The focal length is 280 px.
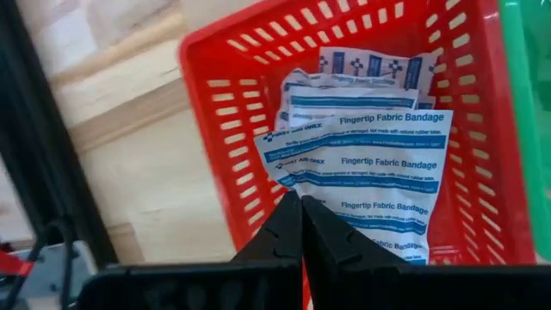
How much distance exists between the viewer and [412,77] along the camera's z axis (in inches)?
5.24

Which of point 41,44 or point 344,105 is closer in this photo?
point 344,105

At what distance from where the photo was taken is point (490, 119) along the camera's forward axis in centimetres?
9.1

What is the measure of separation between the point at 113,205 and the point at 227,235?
11.4 centimetres

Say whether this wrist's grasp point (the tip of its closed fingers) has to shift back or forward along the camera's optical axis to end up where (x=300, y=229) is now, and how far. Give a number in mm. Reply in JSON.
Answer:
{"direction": "back", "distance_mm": 33}

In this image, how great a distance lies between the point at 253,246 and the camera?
6.6 cm

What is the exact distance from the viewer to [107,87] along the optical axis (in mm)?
216

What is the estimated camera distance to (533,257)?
9.1 cm

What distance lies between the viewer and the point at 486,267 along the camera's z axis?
0.120ft

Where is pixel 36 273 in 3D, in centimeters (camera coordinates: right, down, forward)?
(-23.2, 11.1, 26.5)

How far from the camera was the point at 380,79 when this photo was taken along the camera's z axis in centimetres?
13.7

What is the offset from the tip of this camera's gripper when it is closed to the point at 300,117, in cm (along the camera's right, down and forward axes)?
(0.2, -4.0, 3.6)

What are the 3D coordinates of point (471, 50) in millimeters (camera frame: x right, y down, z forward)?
(66, -37, 94)

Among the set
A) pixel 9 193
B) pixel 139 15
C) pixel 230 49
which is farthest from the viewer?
pixel 9 193

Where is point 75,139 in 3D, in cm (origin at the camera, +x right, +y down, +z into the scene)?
(-17.7, -1.7, 24.1)

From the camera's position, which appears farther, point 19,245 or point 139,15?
point 19,245

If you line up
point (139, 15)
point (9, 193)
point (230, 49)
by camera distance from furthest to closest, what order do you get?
point (9, 193) → point (139, 15) → point (230, 49)

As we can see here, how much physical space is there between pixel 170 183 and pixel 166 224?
0.119 ft

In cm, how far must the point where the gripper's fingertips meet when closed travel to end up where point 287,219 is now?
2.8

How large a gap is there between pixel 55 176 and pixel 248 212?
198mm

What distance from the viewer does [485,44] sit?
85 mm

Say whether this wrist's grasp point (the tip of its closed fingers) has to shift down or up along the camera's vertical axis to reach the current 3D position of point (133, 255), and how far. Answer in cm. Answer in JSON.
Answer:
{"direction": "down", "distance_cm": 6.8}

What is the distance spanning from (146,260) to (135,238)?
21mm

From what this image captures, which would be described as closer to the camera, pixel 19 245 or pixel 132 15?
pixel 132 15

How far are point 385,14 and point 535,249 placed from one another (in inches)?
4.26

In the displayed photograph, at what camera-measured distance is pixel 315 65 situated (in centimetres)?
15.4

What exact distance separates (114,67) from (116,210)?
120 millimetres
